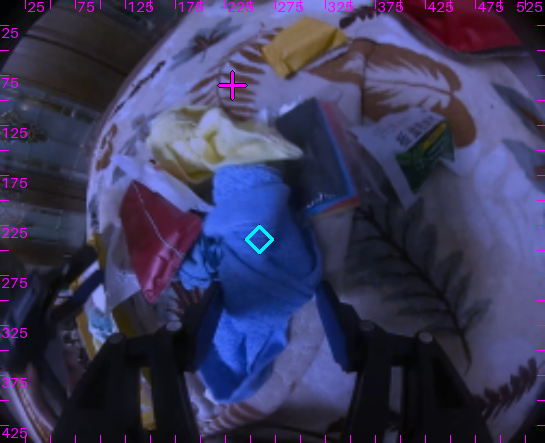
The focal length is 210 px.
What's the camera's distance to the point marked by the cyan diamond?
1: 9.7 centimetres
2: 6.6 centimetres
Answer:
1
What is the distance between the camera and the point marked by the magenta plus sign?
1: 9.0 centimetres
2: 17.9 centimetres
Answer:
2
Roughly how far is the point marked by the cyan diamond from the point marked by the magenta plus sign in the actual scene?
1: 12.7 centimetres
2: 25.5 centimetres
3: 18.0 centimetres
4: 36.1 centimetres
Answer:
3
